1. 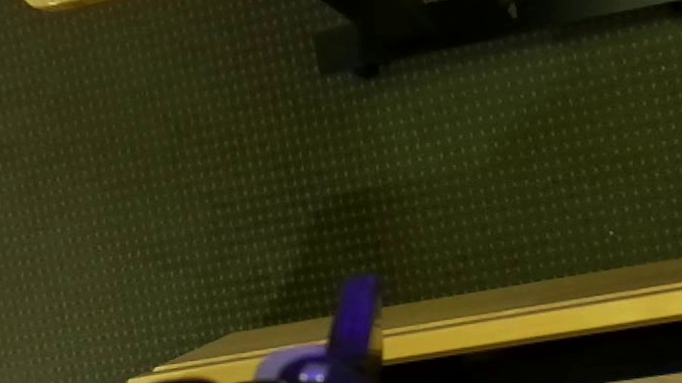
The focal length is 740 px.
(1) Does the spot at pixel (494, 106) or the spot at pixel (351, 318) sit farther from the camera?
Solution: the spot at pixel (494, 106)
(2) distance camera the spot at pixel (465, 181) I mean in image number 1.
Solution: about 1.32 m
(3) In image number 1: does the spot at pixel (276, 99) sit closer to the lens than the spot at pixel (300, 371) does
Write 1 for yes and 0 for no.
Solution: 0
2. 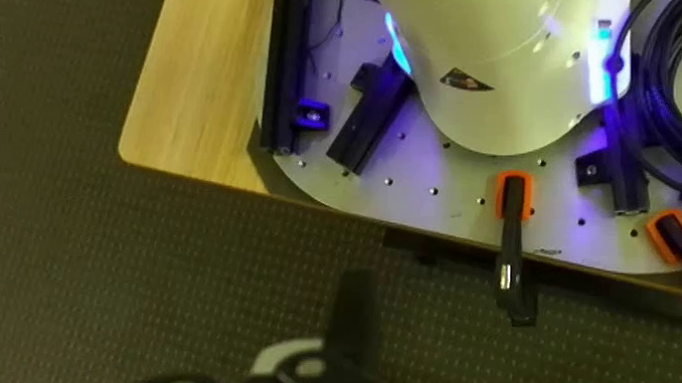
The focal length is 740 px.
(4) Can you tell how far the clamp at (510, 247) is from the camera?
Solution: about 0.55 m
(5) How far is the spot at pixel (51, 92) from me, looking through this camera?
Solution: about 1.83 m
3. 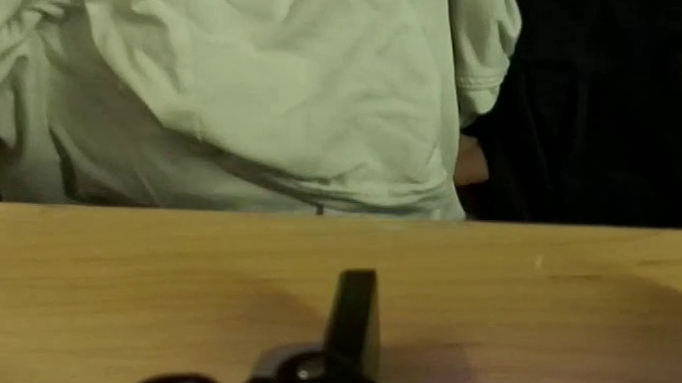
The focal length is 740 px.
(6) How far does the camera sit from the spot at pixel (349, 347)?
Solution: about 0.13 m
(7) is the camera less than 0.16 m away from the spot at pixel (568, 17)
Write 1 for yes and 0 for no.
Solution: 0
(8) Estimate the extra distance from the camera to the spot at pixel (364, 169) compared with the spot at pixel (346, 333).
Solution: about 0.19 m
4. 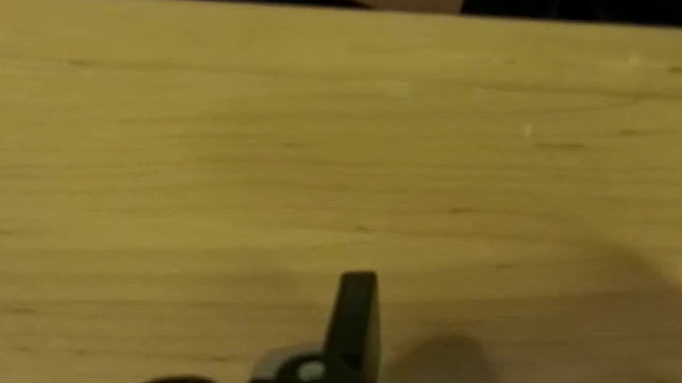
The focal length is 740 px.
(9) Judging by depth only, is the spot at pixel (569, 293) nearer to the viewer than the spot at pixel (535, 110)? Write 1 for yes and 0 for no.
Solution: 1
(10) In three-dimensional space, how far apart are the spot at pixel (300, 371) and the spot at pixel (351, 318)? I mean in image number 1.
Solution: about 0.02 m
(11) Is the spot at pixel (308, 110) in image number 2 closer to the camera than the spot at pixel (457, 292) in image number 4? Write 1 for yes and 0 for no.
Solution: 0
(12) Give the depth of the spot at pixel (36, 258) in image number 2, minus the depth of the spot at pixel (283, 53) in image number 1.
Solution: 0.30 m
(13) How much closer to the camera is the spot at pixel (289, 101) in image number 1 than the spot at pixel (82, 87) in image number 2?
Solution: 0.38 m
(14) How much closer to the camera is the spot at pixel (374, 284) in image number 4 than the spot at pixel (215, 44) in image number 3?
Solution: 0.14 m
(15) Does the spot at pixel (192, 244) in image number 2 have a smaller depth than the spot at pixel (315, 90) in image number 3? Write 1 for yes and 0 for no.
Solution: 0
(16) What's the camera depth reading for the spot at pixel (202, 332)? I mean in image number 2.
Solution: about 1.53 m
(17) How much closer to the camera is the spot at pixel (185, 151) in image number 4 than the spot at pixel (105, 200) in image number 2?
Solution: 1.47 m
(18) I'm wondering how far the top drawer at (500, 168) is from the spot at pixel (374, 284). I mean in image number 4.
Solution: about 0.08 m
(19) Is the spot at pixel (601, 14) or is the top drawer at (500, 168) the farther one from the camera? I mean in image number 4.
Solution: the spot at pixel (601, 14)
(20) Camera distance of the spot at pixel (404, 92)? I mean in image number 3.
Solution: about 0.31 m
